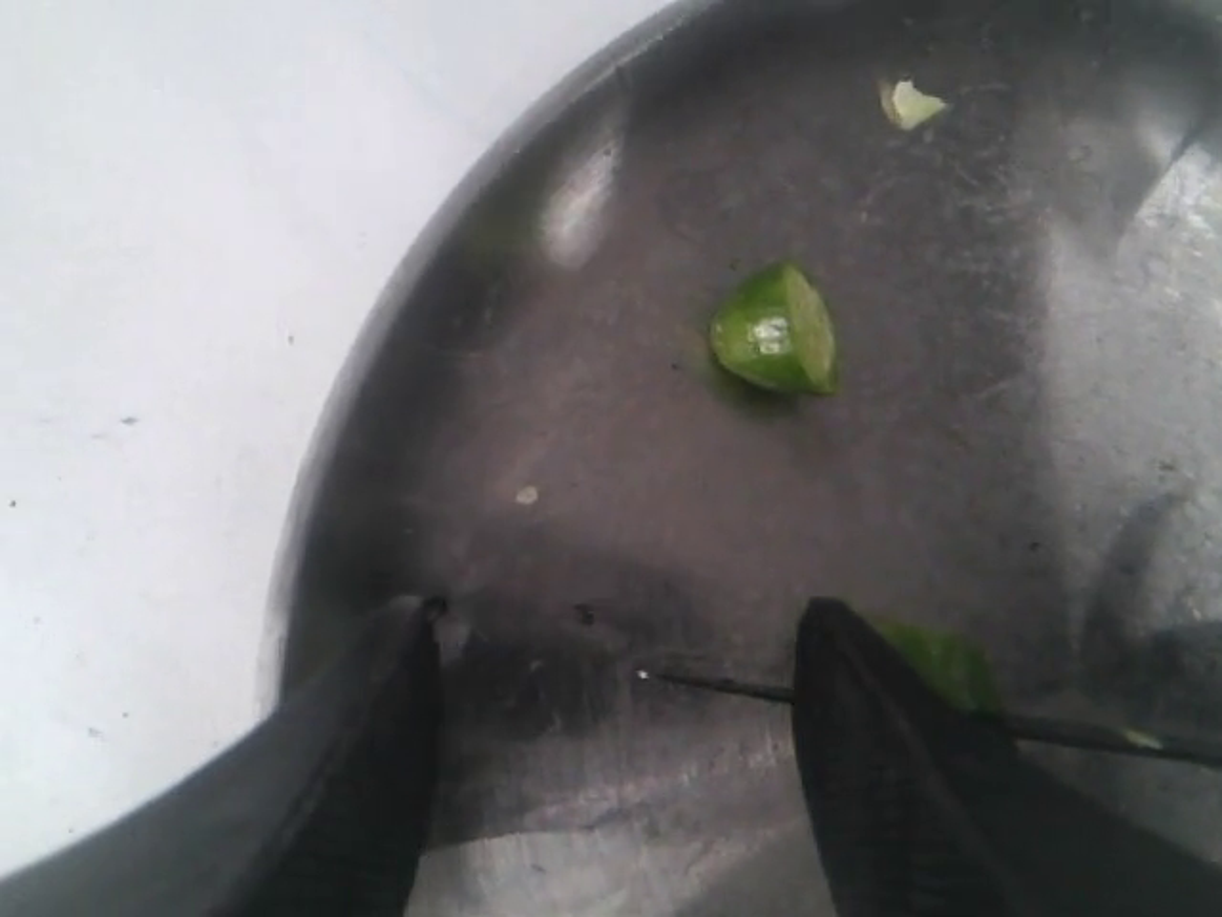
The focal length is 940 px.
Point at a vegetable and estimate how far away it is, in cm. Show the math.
Location: (770, 335)
Edges: (773, 266), (773, 390)
Apparent size = 390 - 266 = 124 px
Actual size ≈ 2.1 cm
Distance from the camera = focal length × actual size / apparent size = 940 × 2.1 / 124 = 15.9 cm
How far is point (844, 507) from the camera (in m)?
0.166
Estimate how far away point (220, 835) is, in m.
0.068
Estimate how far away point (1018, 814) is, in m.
0.072
